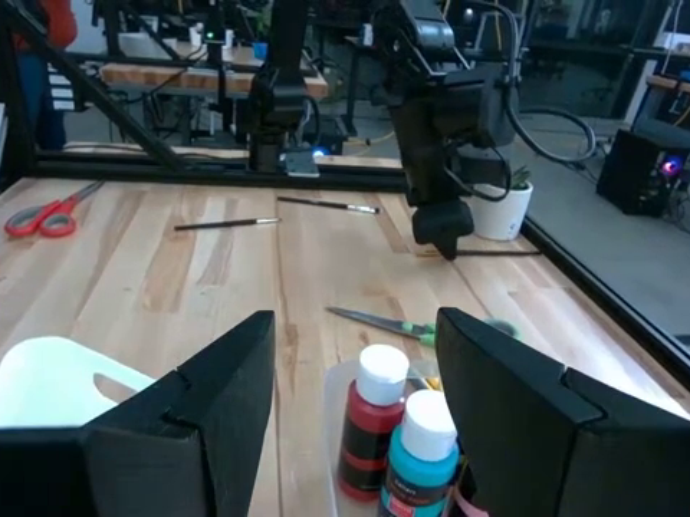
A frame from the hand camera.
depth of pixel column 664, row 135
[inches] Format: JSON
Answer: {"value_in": 125}
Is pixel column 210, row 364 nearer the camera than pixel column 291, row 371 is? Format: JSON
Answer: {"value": true}
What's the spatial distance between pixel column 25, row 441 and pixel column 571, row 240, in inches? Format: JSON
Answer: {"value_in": 122}
